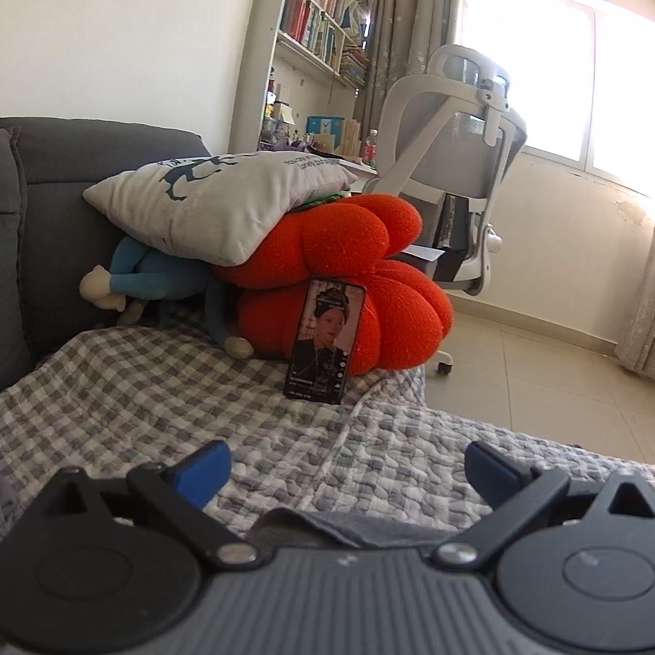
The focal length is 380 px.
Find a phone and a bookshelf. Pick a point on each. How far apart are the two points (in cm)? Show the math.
Phone: pixel (326, 340), depth: about 47.3 cm
Bookshelf: pixel (311, 55), depth: about 125.1 cm
Gap across the image: about 129.2 cm
Depth gap = 125.1 - 47.3 = 77.8 cm
Total distance = sqrt(gap across the image^2 + depth gap^2) = sqrt(129.2^2 + 77.8^2) = 150.8 cm
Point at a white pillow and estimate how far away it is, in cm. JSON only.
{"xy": [220, 202], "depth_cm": 47.8}
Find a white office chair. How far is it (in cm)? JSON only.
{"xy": [462, 166], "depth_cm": 91.4}
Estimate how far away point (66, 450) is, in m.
0.319
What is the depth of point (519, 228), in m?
1.947
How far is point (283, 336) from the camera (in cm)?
52.0
